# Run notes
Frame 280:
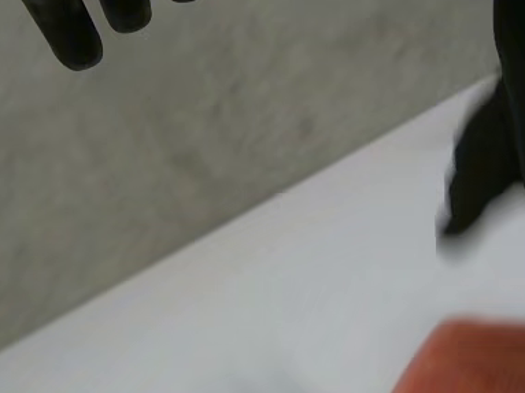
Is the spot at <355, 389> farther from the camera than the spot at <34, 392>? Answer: no
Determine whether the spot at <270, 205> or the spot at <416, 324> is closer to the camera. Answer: the spot at <416, 324>
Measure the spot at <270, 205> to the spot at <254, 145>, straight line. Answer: 8.8 cm
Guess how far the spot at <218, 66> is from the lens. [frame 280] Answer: 73.8 cm
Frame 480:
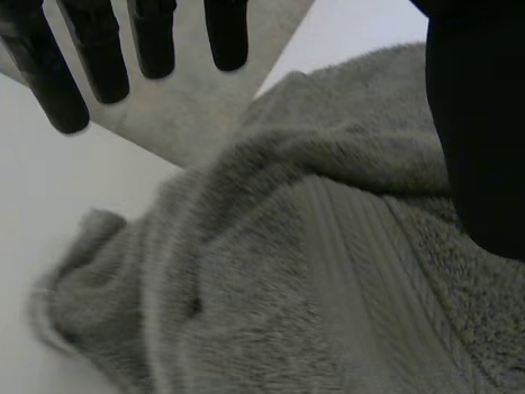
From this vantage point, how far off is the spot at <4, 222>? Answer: 41.5 cm
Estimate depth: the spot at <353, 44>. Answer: 41.7 cm
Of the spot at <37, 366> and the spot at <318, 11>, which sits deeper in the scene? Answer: the spot at <318, 11>
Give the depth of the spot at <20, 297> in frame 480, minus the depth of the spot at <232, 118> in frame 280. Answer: -36.2 cm
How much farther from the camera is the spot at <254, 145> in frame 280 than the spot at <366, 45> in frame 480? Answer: 38.4 cm
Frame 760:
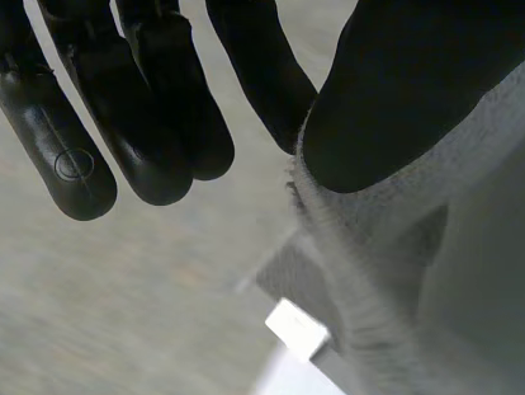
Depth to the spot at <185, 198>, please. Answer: 60.9 cm
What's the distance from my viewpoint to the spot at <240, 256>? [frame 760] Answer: 62.5 cm
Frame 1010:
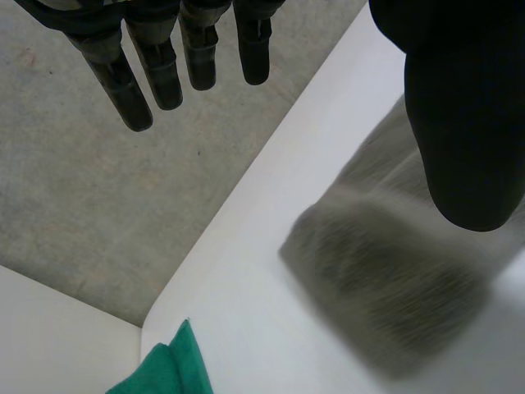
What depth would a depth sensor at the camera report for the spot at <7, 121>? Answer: 52.5 cm
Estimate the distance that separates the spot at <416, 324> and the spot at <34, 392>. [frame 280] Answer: 38.0 cm
